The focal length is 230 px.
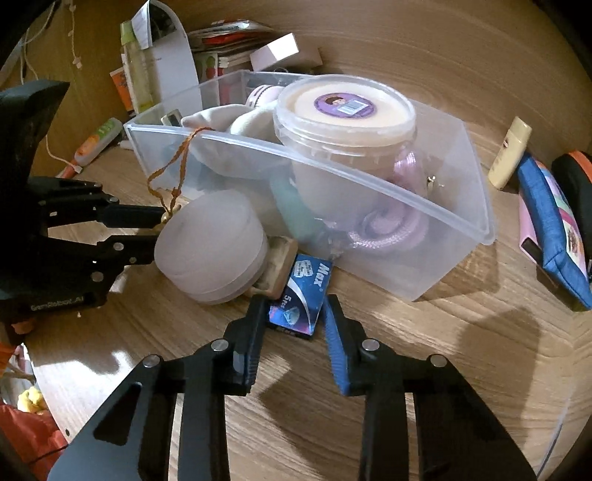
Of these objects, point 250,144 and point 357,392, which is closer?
point 357,392

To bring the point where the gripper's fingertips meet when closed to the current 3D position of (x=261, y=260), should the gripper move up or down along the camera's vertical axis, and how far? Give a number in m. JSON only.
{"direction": "up", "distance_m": 0.028}

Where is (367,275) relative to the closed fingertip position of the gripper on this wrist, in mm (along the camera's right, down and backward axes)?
(44, -19, -2)

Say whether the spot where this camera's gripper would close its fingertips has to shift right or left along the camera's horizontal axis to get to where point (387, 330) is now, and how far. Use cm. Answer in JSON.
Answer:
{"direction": "right", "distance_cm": 5.3}

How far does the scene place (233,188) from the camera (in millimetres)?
134

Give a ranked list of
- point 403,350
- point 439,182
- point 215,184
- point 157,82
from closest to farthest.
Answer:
point 403,350, point 215,184, point 439,182, point 157,82

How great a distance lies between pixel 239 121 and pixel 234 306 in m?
0.112

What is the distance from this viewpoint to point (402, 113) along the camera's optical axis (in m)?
0.082

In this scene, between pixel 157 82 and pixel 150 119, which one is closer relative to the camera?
pixel 150 119

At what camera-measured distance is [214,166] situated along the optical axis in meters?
0.123

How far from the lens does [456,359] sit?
10.1 cm

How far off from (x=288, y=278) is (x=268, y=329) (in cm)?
3.1

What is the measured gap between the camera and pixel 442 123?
156 mm

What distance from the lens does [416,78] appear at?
207 mm

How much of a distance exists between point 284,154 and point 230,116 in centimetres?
7.1

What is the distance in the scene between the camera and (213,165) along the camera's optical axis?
123 mm

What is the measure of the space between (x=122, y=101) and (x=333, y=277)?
0.491 meters

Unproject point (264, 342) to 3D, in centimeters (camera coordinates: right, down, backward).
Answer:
(-1.5, 5.2, -11.6)

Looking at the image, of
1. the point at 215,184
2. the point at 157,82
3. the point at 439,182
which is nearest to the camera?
the point at 215,184

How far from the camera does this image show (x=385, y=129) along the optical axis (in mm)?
74

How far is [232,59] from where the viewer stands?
21.4cm

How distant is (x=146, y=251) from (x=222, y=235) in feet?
0.204

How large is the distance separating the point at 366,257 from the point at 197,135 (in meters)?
0.113

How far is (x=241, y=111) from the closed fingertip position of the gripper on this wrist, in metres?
0.136

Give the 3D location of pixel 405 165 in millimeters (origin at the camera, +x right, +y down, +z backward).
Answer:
(90, -64, -160)

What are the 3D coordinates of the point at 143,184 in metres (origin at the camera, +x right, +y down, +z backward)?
(-0.165, -0.067, -0.205)

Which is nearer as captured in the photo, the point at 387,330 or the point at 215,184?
the point at 387,330
